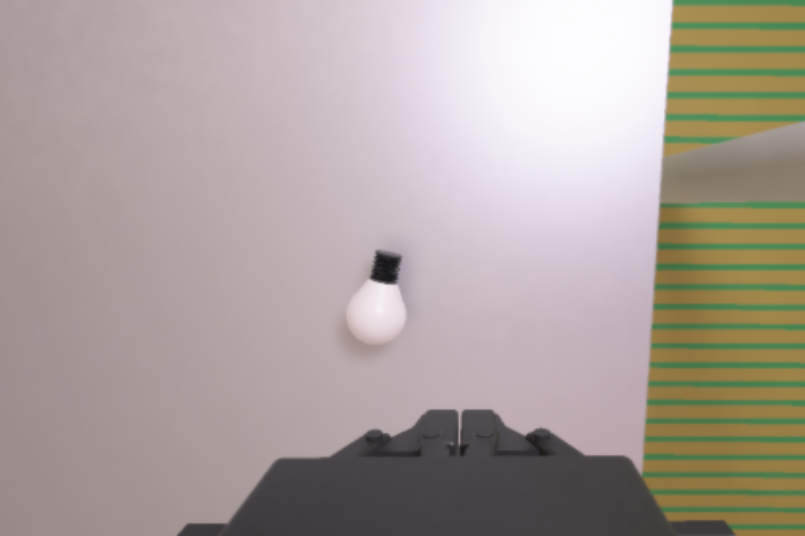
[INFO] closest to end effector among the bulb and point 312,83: The bulb.
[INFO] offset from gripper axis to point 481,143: 0.011 metres right; 0.125 metres up.
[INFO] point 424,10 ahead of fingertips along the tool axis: 0.328 metres.
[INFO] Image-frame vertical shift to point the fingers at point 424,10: Up.
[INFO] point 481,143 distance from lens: 0.449 metres.
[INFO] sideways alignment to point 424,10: 0.039 metres left.
